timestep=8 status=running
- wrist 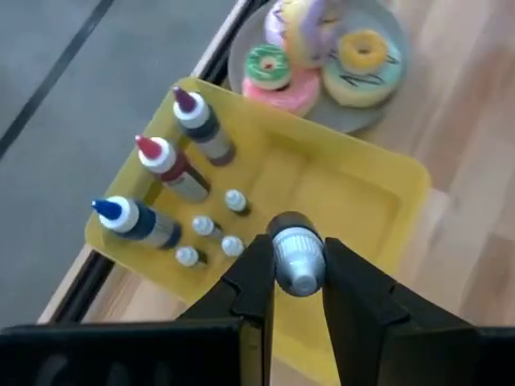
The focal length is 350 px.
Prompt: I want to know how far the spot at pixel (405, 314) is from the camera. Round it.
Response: 6 cm

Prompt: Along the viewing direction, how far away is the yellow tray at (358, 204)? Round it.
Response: 34 cm

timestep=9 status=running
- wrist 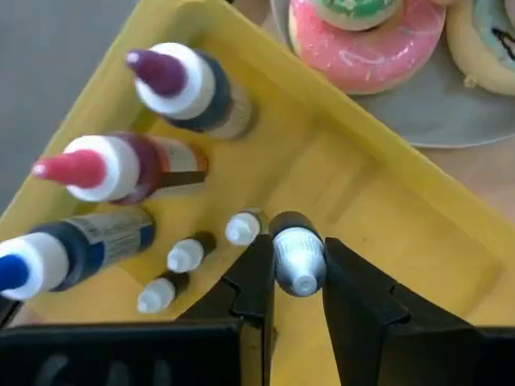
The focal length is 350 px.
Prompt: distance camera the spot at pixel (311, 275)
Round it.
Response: 9 cm

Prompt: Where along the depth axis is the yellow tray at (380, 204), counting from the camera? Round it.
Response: 21 cm

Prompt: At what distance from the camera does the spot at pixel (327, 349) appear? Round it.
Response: 23 cm

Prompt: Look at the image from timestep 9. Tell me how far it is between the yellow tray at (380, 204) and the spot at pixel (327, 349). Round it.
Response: 10 cm

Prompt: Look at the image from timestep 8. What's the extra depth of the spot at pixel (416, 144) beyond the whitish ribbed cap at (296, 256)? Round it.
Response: 25 cm

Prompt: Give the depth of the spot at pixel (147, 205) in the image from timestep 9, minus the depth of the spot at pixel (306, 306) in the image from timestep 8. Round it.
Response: -8 cm

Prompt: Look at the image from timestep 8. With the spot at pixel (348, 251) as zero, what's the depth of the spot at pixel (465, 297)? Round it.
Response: 20 cm

